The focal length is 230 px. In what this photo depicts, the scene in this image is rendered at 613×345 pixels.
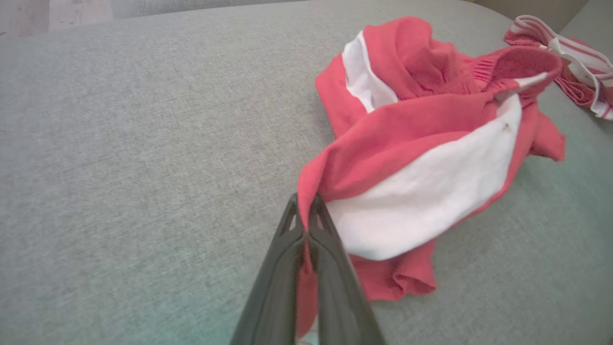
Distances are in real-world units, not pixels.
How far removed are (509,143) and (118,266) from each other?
20.0 centimetres

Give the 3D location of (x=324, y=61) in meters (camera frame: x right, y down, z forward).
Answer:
(0.016, -0.112, 0.213)

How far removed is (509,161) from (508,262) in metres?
0.076

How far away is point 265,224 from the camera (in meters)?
0.127

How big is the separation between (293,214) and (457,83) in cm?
11.8

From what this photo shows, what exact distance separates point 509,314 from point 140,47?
0.336 meters

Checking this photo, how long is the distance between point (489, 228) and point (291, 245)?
0.152m

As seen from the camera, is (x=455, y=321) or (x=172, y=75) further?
(x=172, y=75)

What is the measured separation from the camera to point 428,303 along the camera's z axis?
0.409ft

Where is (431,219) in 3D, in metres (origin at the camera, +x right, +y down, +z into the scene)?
(0.055, 0.016, 0.103)

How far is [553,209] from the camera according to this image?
0.179 metres

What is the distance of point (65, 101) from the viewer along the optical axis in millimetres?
151

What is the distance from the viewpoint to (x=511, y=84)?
15.2cm

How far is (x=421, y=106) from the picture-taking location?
0.381 feet

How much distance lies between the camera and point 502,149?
4.44 inches

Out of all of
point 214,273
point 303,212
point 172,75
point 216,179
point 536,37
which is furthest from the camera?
point 536,37

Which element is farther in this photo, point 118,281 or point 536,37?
point 536,37

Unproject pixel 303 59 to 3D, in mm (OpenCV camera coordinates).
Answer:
(-3, -112, 210)

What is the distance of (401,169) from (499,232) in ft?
0.363

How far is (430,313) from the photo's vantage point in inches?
4.83

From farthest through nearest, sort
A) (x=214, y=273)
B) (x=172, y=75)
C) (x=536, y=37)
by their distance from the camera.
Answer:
(x=536, y=37)
(x=172, y=75)
(x=214, y=273)

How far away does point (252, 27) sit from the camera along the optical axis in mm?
238

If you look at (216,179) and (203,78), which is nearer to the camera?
(216,179)
